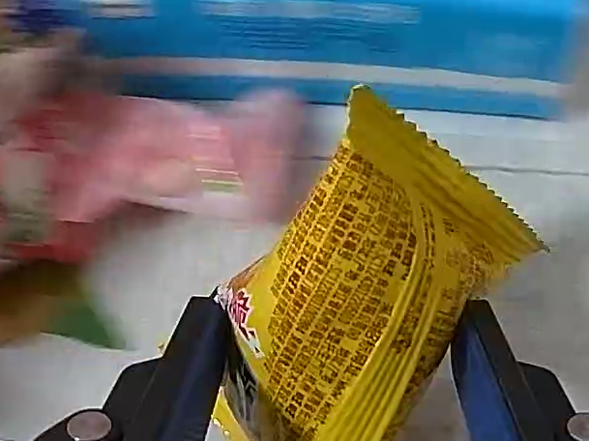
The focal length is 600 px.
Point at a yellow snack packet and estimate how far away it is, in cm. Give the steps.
Pixel: (345, 314)
Opposite edges: (244, 269), (424, 382)
Apparent size = √((424 - 244)² + (382 - 269)²) = 213 px
True size ≈ 3.8 cm
Depth = focal length · true size / apparent size = 600 · 3.8 / 213 = 10.7 cm
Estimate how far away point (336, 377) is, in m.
0.098
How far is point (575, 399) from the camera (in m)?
0.142
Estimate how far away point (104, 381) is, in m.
0.155
